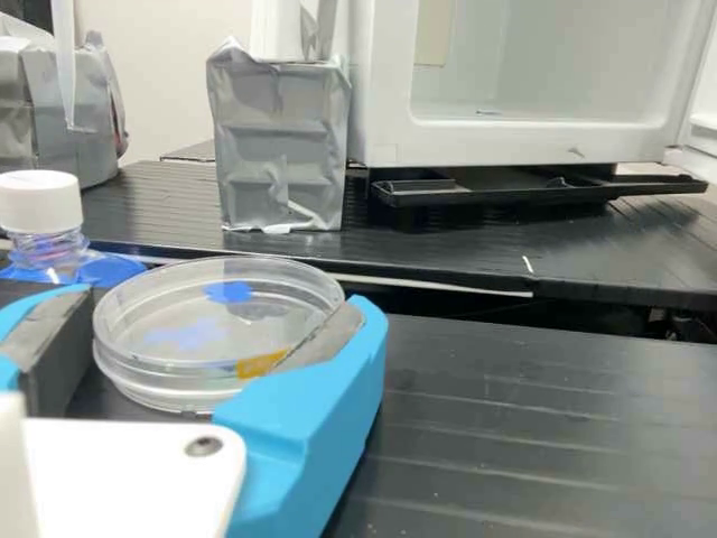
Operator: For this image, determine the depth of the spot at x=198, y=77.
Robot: 112.3 cm
